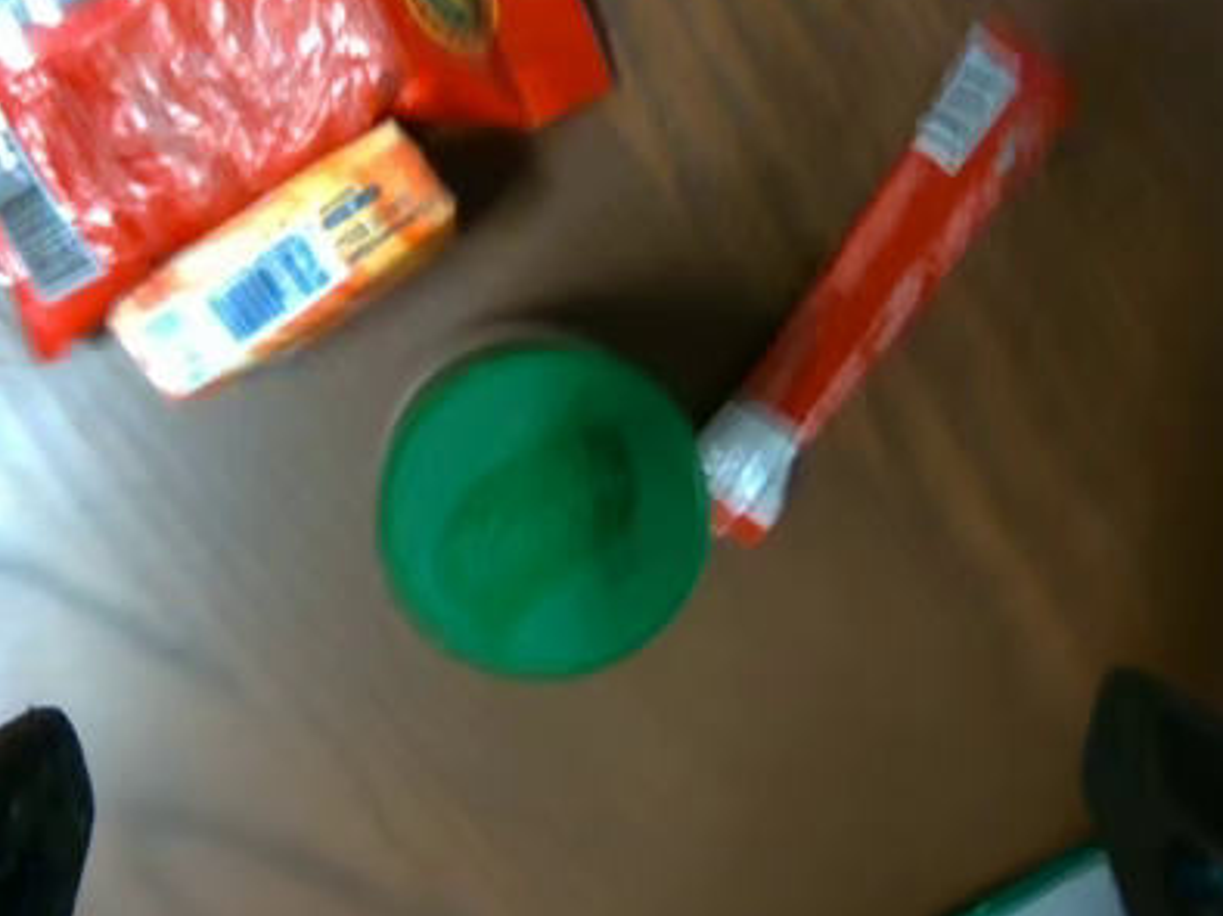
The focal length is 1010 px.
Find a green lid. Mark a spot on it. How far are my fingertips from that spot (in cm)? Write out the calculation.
Where the fingertips would meet: pixel (556, 778), depth ≈ 9.5 cm
Green lid: pixel (544, 485), depth ≈ 18.3 cm
Ahead = object depth - fingertip depth = 18.3 - 9.5 = 8.8 cm
Right of the fingertips ≈ -0.2 cm
Down from the fingertips ≈ -2.1 cm
Distance = sqrt(ahead^2 + right^2 + down^2) = sqrt(8.8^2 + (-0.2)^2 + (-2.1)^2) = 9.0 cm
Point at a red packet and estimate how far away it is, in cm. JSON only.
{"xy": [991, 122], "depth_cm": 27.0}
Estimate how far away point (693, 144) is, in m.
0.269
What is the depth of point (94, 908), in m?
0.286
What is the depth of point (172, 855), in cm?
28.6
